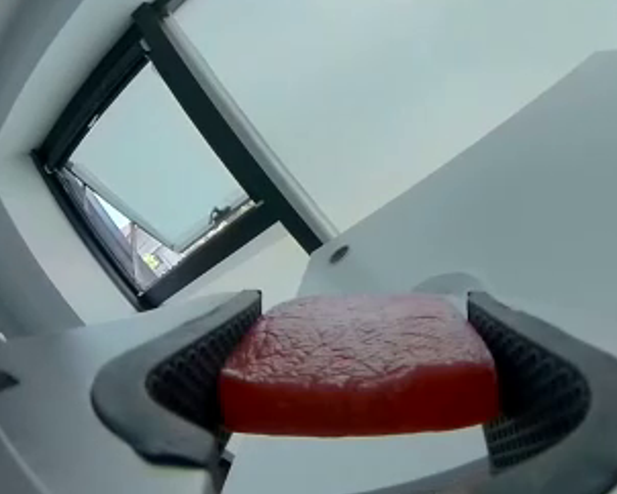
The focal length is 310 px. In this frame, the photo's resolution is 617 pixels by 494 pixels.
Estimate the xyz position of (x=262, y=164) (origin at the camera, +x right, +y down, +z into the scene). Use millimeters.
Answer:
(-161, -272, 1029)

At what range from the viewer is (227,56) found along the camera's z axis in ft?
3.099

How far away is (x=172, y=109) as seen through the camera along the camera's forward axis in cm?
107.7

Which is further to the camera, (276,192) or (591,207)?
(276,192)

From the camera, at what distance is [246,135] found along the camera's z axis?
1.011m

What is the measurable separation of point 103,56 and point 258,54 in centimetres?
64.8

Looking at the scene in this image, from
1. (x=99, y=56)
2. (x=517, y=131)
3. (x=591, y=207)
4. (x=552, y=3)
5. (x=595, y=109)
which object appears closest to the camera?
(x=591, y=207)

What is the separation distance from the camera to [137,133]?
3.797 ft

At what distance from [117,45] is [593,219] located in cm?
143.3

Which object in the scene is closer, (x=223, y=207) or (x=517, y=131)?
(x=517, y=131)

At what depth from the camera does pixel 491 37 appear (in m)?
0.744

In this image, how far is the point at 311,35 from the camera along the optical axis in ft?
2.822

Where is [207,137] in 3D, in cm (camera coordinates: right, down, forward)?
(-35.9, -35.6, 101.2)

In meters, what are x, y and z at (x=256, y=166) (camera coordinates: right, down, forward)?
(-0.181, -0.263, 1.026)

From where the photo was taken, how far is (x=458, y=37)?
769 millimetres

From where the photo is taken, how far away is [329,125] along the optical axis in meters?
1.001

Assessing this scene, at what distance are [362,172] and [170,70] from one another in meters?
0.770

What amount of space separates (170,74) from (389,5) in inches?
31.28

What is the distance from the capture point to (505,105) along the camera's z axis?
84.9 cm

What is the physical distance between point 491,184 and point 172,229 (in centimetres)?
132.4

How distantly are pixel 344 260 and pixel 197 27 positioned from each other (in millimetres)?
967

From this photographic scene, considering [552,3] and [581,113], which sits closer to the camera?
[581,113]

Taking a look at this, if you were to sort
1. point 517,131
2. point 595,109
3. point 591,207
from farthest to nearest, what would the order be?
1. point 517,131
2. point 595,109
3. point 591,207
